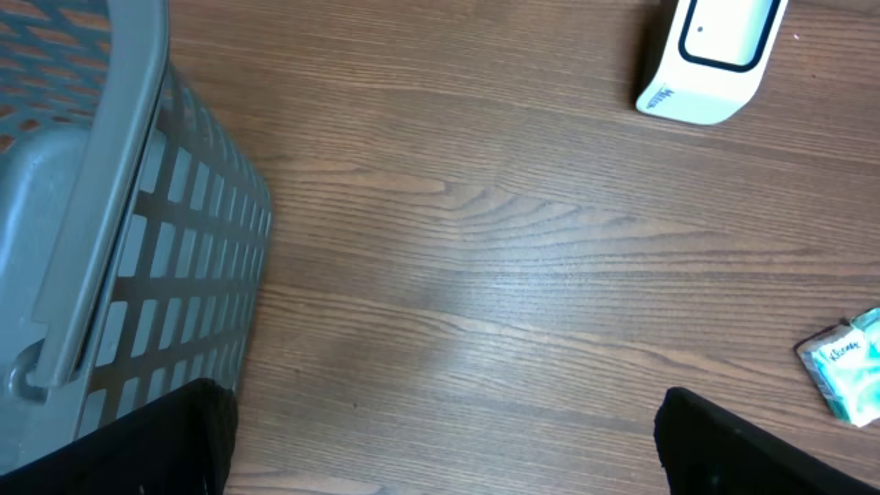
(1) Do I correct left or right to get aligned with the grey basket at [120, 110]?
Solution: Left for the grey basket at [120, 110].
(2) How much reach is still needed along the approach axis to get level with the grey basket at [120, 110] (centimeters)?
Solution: Estimated 7.1 centimeters.
